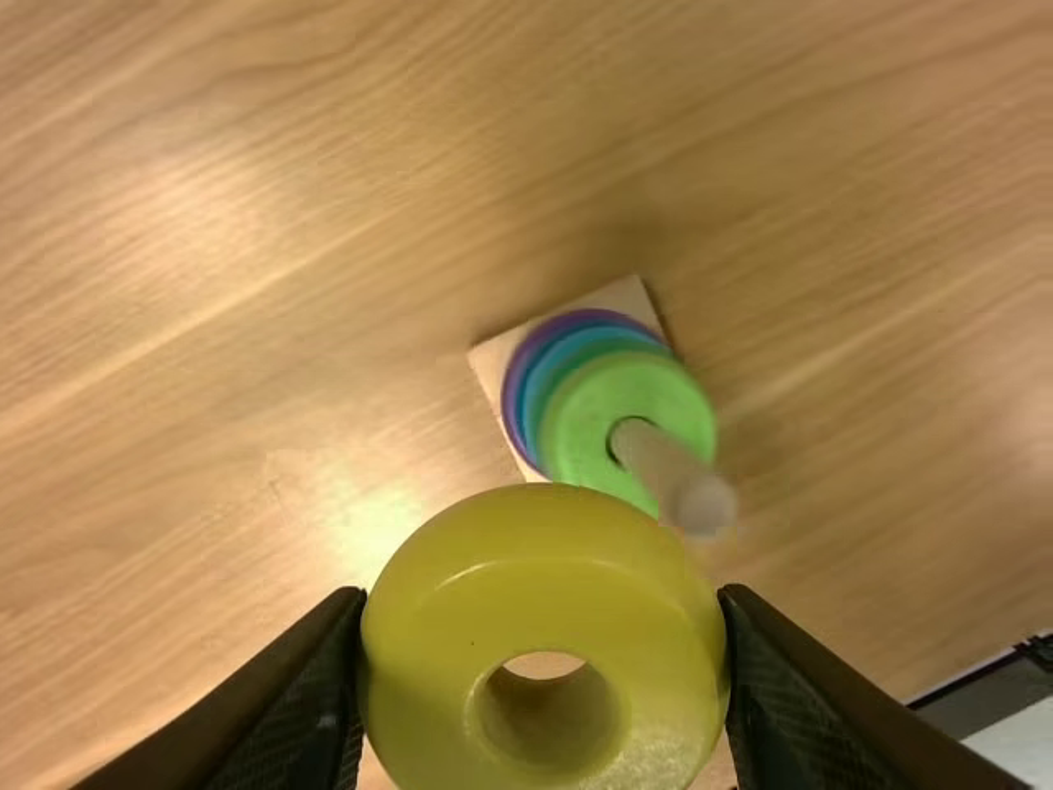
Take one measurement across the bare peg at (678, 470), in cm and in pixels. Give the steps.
Physical size ≈ 1.3 cm
Endpoints: (650, 494), (696, 456)
Apparent size = sqrt((696 - 650)^2 + (494 - 456)^2) = 60 px
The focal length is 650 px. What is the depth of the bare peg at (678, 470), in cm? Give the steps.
Distance = focal length * physical size / apparent size = 650 * 1.3 / 60 = 14.1 cm
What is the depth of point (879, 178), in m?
0.304
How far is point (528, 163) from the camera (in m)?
0.296
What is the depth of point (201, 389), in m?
0.303
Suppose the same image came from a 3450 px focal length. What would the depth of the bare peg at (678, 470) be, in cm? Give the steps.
Distance = focal length * physical size / apparent size = 3450 * 1.3 / 60 = 74.8 cm
